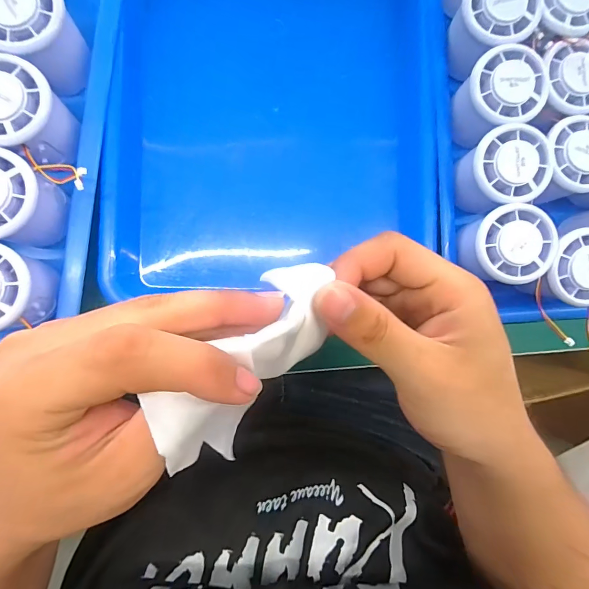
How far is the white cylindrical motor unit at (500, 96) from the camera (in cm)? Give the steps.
Endpoints: (533, 50), (457, 144)
Real span ≈ 9.2 cm
Apparent span = sqrt((533 - 457)^2 + (144 - 50)^2) = 121 px
Focal length ≈ 360 px
Distance from the camera = focal length * real span / apparent span = 360 * 9.2 / 121 = 27.4 cm
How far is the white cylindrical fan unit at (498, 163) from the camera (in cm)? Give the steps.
Endpoints: (455, 170), (553, 170)
Real span ≈ 7.4 cm
Apparent span = 553 - 455 = 98 px
Distance from the camera = focal length * real span / apparent span = 360 * 7.4 / 98 = 27.2 cm
